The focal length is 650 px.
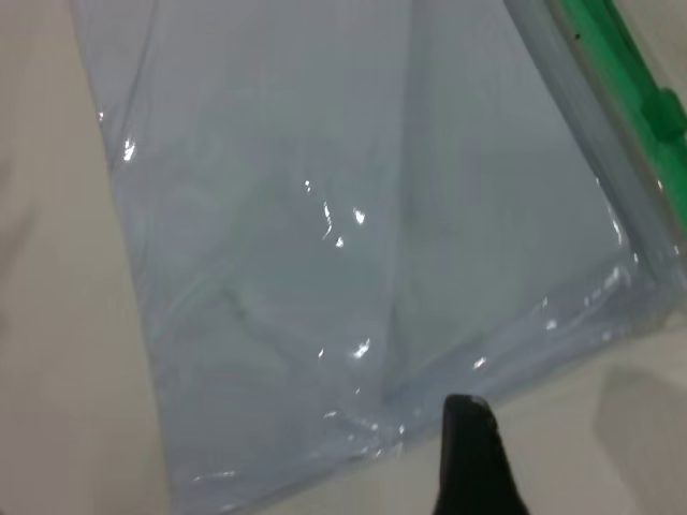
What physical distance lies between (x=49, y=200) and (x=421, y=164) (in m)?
0.240

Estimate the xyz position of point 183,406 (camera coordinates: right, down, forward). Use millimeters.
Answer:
(-68, 63, 290)

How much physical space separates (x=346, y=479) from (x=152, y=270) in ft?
0.449

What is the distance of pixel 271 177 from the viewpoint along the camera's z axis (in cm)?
26.5

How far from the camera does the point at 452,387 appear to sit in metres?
0.211

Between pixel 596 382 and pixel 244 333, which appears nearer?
pixel 596 382

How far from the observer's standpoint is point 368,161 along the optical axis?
0.773 feet

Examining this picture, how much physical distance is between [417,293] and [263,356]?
7.5 cm

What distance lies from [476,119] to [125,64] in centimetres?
20.1

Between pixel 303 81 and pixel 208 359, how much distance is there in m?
0.123

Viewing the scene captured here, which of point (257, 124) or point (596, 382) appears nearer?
point (596, 382)

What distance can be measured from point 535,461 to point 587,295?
0.052 metres

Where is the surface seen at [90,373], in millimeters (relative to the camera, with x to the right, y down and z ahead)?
(-126, 57, 335)

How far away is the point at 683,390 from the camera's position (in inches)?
6.72

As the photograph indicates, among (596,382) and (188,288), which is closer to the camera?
(596,382)

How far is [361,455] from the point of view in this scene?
0.231 meters

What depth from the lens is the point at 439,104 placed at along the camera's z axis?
21.9cm

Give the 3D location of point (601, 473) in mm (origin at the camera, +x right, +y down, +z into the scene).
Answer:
(73, 59, 183)

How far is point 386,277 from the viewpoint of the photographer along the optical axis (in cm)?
22.7

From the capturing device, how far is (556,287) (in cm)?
19.1

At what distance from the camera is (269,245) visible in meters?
0.263
